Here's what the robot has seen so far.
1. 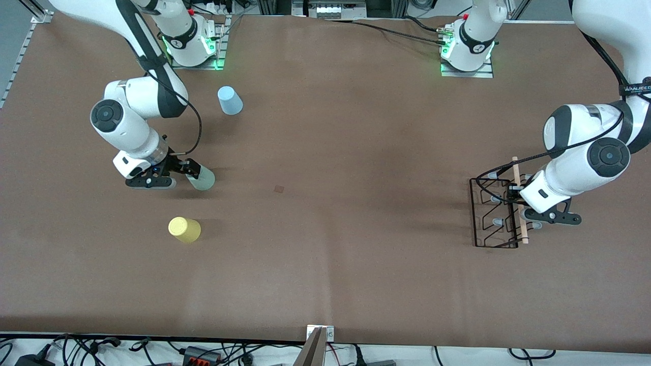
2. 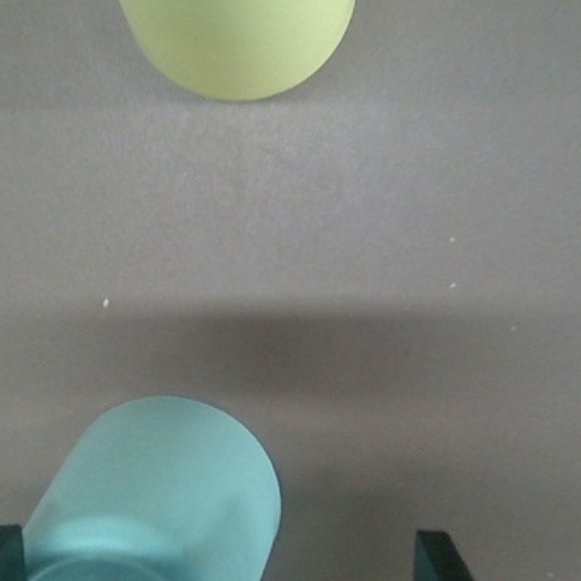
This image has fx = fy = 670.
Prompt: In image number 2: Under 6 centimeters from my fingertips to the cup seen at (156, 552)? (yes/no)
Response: yes

